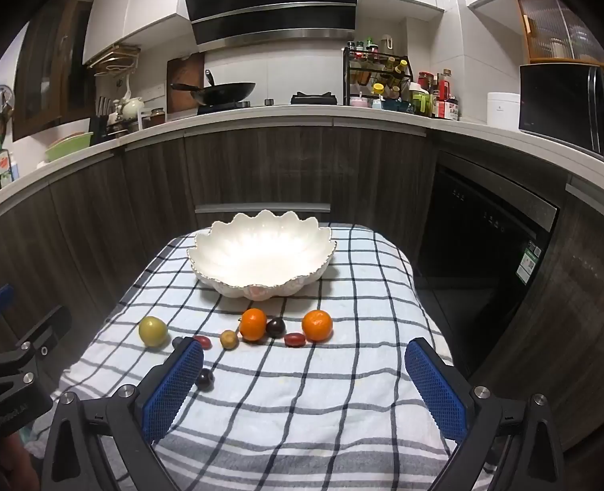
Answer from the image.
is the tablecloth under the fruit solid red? No, it's white with a dark checked pattern.
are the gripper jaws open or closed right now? The jaws are open, with nothing held between them.
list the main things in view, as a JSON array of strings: ["scalloped white bowl", "orange fruits", "yellow-green fruit", "small dark red fruits", "small dark round fruits", "small brown round fruit", "checked tablecloth", "black wok", "range hood", "rack of bottles", "microwave", "kitchen cabinets", "gripper fingers with blue pads"]
How far into the scene is the empty bowl @ x=261, y=255, counting from the camera in m? Number only. 0.527
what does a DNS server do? It translates domain names into IP addresses.
